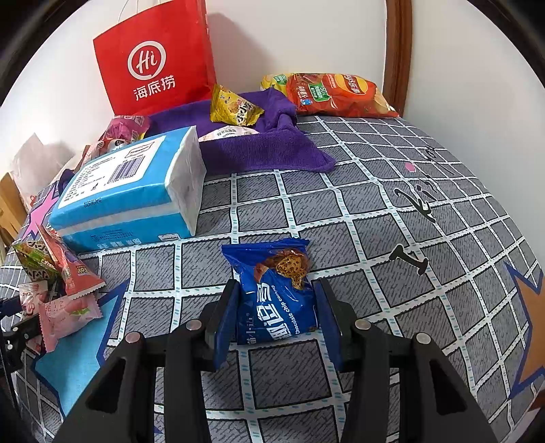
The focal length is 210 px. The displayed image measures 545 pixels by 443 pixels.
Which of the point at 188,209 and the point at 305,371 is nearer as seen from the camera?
the point at 305,371

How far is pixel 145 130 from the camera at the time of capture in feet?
0.902

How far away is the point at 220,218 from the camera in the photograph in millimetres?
163

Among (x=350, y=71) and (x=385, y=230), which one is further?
(x=350, y=71)

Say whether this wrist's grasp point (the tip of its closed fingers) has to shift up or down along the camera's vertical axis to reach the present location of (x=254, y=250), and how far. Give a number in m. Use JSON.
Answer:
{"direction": "up", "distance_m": 0.025}

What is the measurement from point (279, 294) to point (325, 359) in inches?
1.66

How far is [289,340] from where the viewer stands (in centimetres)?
9.9

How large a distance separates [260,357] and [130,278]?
11.1 cm

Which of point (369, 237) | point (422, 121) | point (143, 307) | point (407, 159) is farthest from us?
point (422, 121)

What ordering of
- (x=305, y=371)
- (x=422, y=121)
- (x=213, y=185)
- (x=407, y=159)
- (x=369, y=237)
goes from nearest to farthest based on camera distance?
(x=305, y=371)
(x=369, y=237)
(x=213, y=185)
(x=407, y=159)
(x=422, y=121)

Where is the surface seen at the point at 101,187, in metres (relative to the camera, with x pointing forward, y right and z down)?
(0.113, -0.131, -0.033)

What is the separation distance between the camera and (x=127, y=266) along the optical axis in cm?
13.3

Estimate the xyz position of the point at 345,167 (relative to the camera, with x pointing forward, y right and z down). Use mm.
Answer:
(195, 69, -64)

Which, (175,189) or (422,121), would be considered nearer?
(175,189)

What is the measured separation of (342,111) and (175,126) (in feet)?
0.948

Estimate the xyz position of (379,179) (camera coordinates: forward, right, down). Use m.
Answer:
(0.181, 0.099, -0.050)

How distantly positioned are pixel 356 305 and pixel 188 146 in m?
0.163

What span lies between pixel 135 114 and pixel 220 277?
1.370ft

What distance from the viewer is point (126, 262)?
135 mm

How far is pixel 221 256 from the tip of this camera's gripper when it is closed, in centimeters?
4.4

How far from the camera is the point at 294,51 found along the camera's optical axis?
1.195ft

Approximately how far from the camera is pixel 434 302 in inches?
3.95

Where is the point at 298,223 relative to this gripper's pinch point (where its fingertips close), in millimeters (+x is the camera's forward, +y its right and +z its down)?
(25, 15, -42)

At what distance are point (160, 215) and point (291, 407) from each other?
5.47 inches

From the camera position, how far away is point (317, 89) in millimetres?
282

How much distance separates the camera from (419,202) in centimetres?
16.1

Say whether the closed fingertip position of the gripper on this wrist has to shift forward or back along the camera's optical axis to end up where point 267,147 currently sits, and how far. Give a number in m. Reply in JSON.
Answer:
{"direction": "forward", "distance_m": 0.059}
